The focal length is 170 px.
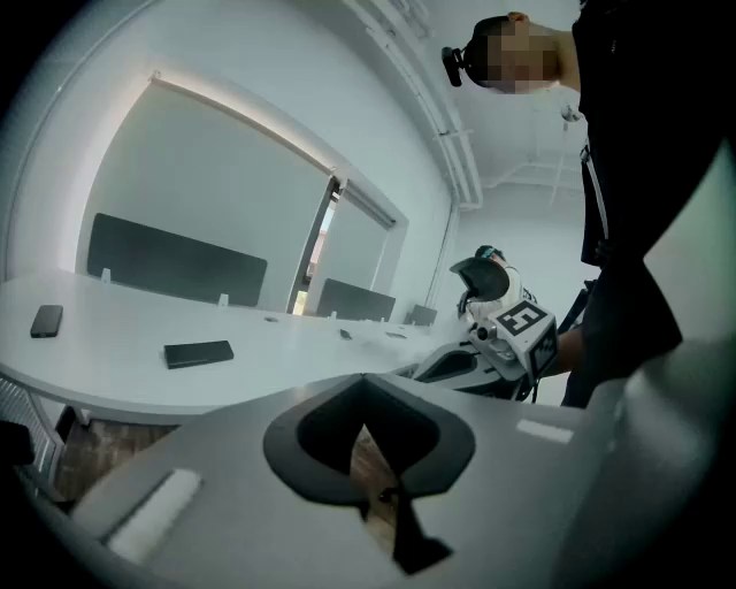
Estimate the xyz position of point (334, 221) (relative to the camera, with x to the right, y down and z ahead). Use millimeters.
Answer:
(-245, -502, 1156)

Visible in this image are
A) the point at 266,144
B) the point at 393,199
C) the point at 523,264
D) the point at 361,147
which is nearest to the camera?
the point at 266,144

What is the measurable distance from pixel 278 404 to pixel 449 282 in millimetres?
2539

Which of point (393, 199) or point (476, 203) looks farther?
point (476, 203)

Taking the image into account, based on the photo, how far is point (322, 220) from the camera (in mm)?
1081

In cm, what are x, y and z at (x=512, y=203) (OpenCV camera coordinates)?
(199.4, -125.2, 184.7)

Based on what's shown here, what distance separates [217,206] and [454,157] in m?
2.170

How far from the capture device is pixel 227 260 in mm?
602

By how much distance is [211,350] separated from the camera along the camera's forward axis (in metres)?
0.331

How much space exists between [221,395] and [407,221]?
1.652 meters

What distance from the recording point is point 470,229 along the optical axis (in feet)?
7.237

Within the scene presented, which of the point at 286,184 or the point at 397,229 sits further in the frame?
the point at 397,229

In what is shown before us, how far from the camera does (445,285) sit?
7.650 feet

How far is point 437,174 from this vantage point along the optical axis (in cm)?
176.3

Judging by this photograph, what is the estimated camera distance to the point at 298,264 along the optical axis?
1008 mm

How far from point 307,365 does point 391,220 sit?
1.449m

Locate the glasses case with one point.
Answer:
[197, 352]

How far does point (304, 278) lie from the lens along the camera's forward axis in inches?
42.41
